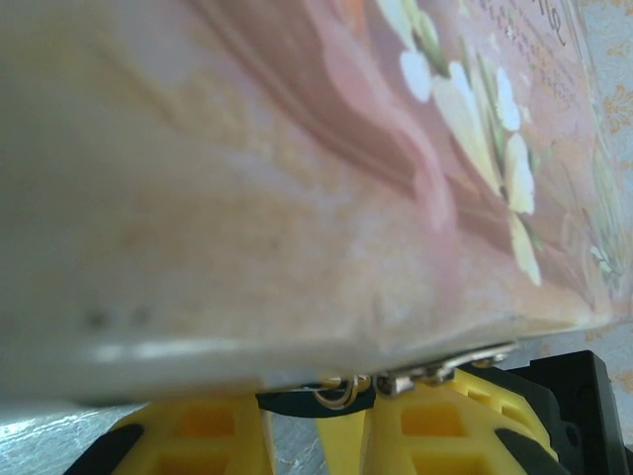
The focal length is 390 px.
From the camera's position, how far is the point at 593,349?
52.6cm

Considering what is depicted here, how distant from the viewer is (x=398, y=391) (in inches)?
2.96

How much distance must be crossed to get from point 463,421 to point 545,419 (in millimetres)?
76

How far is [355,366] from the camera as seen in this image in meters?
0.062

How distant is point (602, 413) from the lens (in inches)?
5.05

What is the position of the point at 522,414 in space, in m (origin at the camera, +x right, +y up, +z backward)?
(0.064, -0.053, -0.116)

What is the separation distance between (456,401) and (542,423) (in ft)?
0.228

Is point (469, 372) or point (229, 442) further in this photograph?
point (469, 372)

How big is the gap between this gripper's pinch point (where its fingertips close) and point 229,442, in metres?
0.037

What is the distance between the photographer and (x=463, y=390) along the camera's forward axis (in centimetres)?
11.6

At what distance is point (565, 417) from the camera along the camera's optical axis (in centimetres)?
13.4

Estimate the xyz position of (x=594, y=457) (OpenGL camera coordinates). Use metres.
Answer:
(0.089, -0.069, -0.122)

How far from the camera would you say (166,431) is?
0.202 ft

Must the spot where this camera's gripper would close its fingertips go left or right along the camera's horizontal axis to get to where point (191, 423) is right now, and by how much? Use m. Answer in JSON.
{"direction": "left", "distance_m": 0.021}

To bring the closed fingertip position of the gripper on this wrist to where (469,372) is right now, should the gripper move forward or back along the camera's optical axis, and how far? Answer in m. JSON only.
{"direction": "forward", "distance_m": 0.027}

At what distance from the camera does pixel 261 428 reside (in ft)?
0.225

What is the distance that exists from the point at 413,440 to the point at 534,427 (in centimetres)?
7.9

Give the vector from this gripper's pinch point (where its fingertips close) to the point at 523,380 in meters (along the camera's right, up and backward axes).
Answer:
(0.067, -0.011, -0.030)

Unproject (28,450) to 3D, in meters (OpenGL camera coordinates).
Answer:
(-0.095, -0.071, -0.129)

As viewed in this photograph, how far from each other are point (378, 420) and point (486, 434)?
0.018 m

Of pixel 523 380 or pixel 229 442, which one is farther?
pixel 523 380

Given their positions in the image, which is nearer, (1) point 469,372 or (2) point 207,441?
(2) point 207,441

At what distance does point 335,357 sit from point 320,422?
0.065m

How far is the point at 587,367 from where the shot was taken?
0.458 ft

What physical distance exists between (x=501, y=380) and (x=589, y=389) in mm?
41
